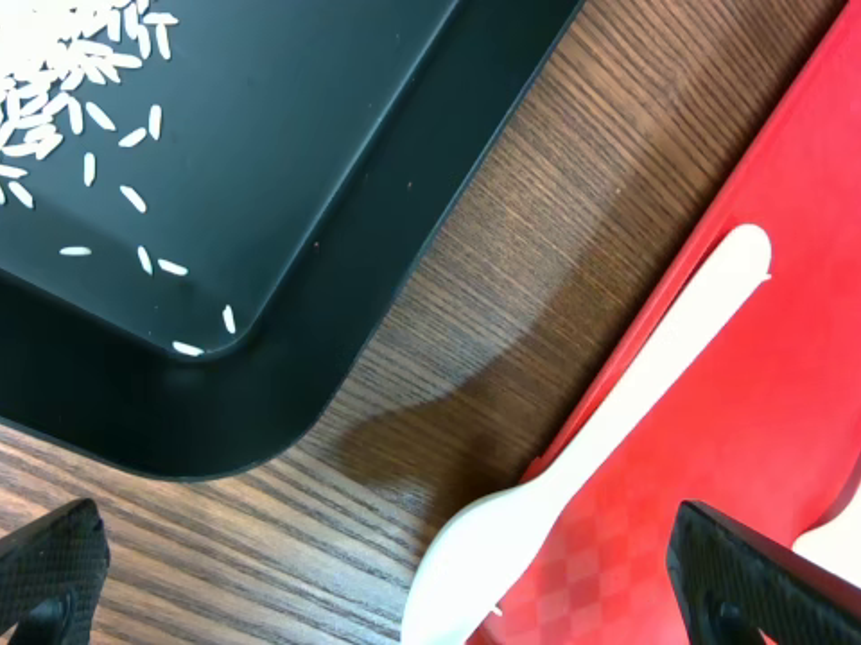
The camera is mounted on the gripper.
Camera-to-red tray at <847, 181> range?
Answer:
Estimated at 19.0 cm.
Tell me the distance between the camera and the white spoon at <481, 554>.
Answer:
Approximately 16.7 cm.
Find the left/right offset of the red tray relative to the tips of the gripper.
Answer:
Should be 15.1 cm to the right.
Give me the in-plane correction for aiming the gripper at the white spoon at <481, 554>.
Answer:
2.6 cm to the right and 6.1 cm down to line up with the white spoon at <481, 554>.
Tell me whether the hand should shift up or down, as the wrist camera sees it, to point at the red tray.
Answer:
Up, in its own frame.
